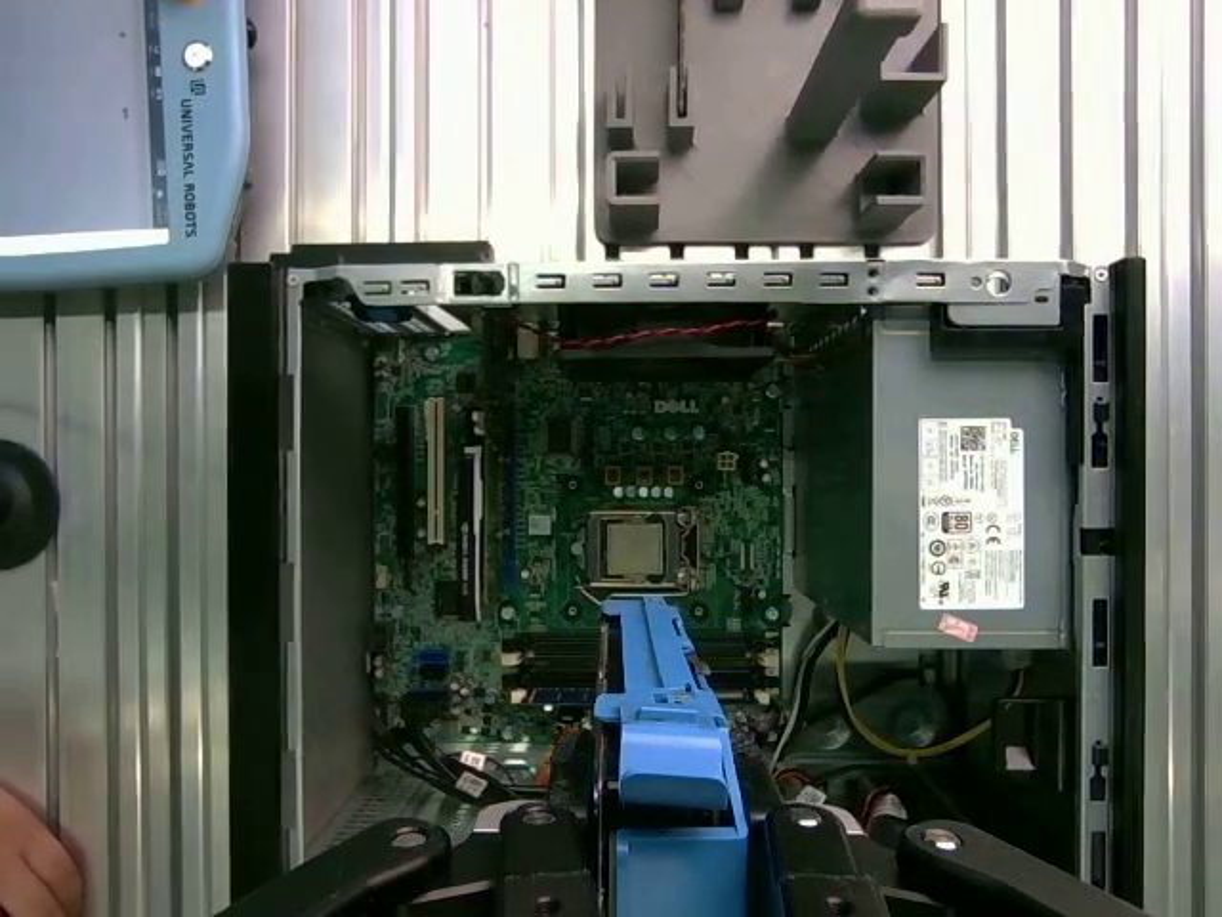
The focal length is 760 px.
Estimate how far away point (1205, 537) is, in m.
0.457
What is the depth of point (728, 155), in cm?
45.6
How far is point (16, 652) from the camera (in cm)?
47.4
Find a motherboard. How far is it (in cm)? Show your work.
Pixel: (545, 491)
Endpoints: (377, 537), (781, 537)
Span in the image = 781 - 377 = 404 px
Actual span ≈ 24.0 cm
Distance from the camera = focal length × actual span / span in the image = 760 × 24.0 / 404 = 45.1 cm
